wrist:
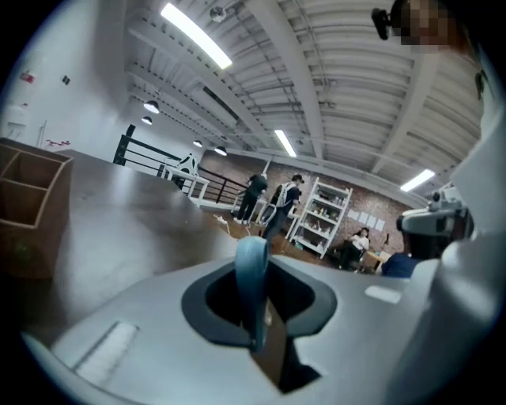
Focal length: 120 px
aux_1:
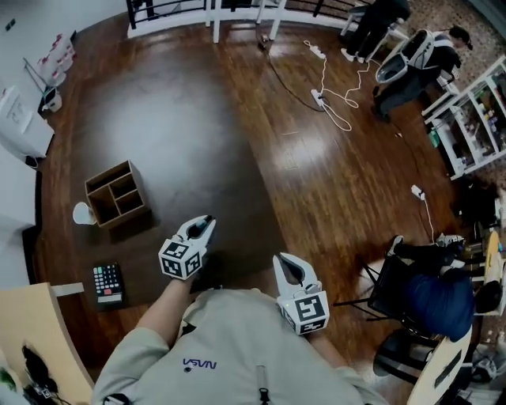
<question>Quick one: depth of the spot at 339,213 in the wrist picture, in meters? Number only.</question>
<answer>2.9</answer>
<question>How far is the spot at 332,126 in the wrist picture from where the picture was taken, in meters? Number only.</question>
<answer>2.1</answer>
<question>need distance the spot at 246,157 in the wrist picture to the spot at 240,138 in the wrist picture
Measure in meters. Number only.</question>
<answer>0.8</answer>
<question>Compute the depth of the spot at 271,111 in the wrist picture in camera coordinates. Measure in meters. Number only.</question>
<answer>2.6</answer>
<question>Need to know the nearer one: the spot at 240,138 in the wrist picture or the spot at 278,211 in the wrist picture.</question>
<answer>spot at 278,211 in the wrist picture</answer>
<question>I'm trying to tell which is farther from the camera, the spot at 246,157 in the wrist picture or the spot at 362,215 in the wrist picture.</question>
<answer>spot at 246,157 in the wrist picture</answer>
